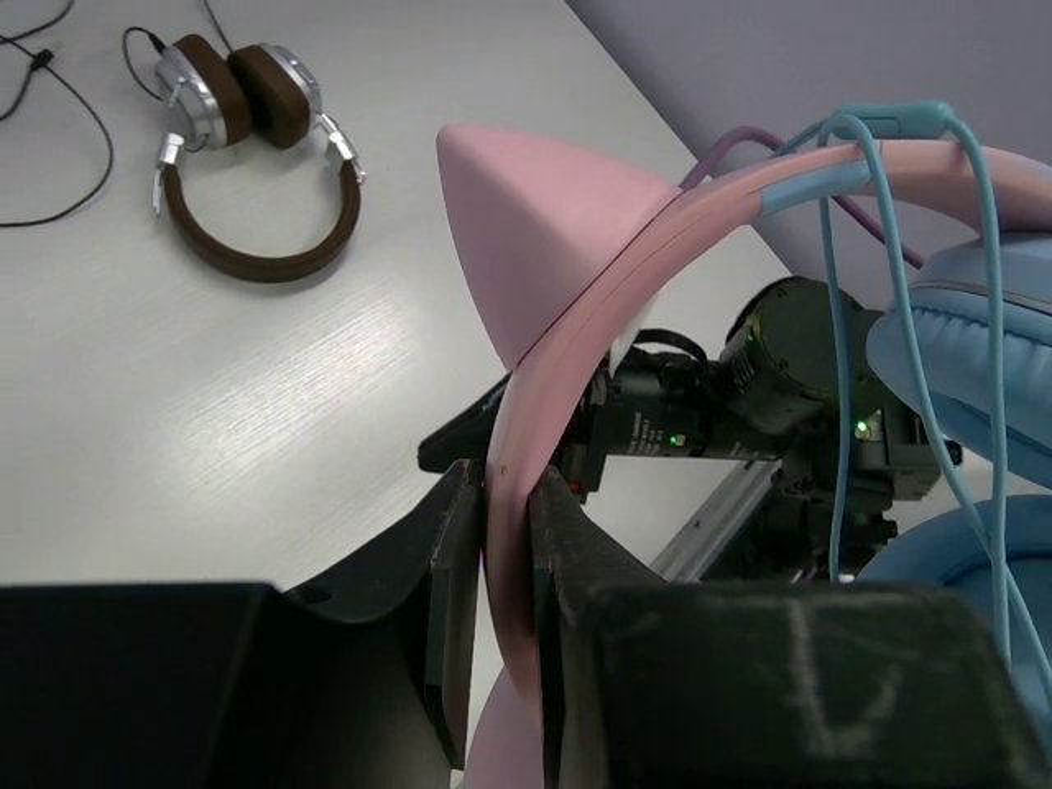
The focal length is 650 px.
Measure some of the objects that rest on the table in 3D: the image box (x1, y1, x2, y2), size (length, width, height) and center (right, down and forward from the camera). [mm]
brown silver headphones: [153, 35, 365, 283]; [175, 152, 70]; [-209, -179, 515] mm

